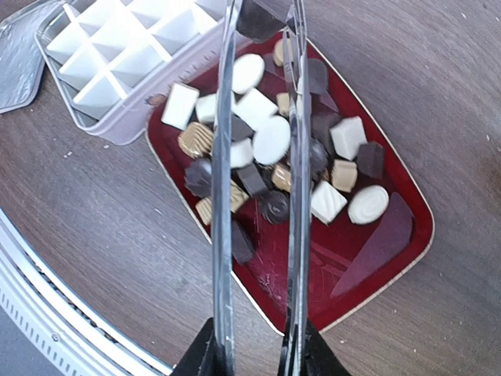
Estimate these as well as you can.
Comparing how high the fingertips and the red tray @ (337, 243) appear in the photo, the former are lower.
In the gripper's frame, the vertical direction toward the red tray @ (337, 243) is down.
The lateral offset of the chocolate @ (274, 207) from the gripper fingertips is 0.013 m right.
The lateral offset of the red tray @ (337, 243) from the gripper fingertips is 0.069 m right.
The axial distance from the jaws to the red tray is 0.117 m.
